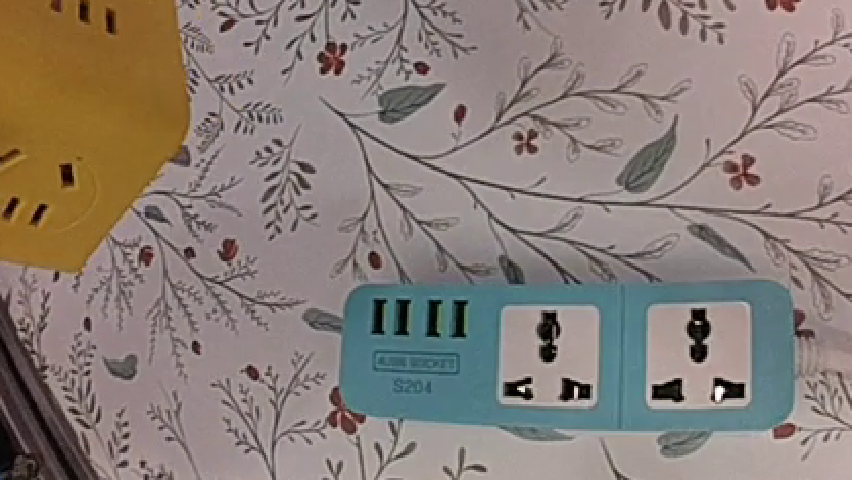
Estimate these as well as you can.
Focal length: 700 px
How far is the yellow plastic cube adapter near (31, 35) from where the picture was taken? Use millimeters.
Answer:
100 mm from the camera.
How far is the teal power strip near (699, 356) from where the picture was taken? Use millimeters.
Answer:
210 mm from the camera.
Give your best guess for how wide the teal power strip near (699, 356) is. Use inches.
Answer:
roughly 1.8 in
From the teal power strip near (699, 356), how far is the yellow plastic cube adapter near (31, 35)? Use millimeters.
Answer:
They're about 199 mm apart.
